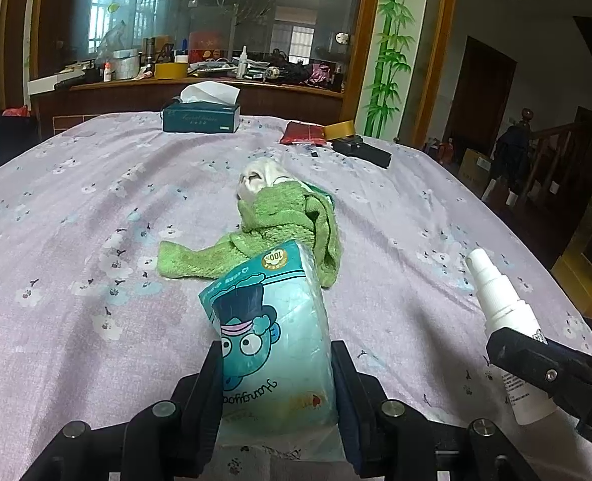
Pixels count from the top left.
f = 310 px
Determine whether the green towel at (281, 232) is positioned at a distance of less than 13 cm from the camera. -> no
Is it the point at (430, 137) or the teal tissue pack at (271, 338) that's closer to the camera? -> the teal tissue pack at (271, 338)
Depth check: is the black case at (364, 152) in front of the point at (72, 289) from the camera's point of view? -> no
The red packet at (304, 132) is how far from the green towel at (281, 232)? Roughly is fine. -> about 46 cm
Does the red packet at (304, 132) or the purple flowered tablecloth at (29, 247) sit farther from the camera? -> the red packet
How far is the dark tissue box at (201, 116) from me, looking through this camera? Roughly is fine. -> about 55 cm
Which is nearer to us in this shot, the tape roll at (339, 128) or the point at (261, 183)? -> the point at (261, 183)
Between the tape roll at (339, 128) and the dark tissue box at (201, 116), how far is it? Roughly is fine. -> about 28 cm
